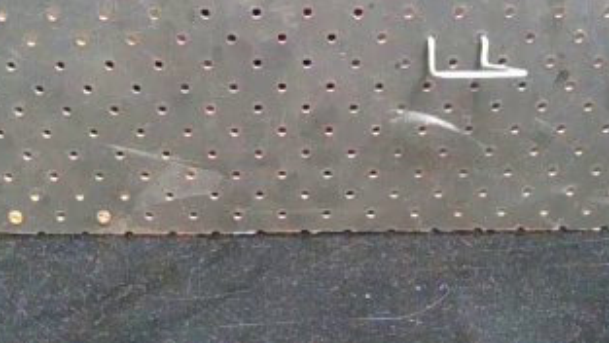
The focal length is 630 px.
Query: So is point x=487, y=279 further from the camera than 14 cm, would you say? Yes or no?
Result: Yes
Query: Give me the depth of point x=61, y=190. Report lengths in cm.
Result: Approximately 35.6 cm
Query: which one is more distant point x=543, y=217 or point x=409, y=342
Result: Point x=543, y=217
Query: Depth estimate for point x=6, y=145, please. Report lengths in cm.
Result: Approximately 34.2 cm
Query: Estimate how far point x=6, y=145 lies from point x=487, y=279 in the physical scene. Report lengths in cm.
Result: Approximately 27.5 cm
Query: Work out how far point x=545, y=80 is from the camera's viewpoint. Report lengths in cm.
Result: Approximately 34.4 cm
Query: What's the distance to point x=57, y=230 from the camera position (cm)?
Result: Approximately 36.8 cm
